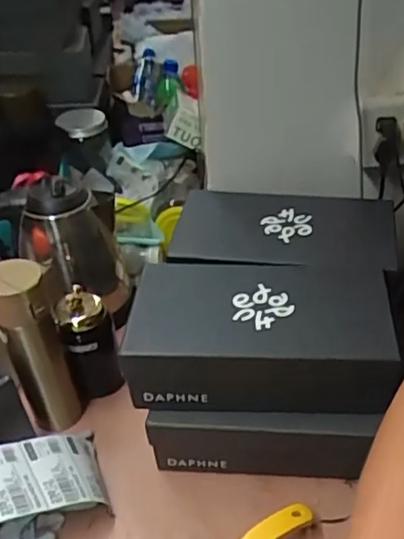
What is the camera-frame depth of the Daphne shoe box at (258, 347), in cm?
68.3
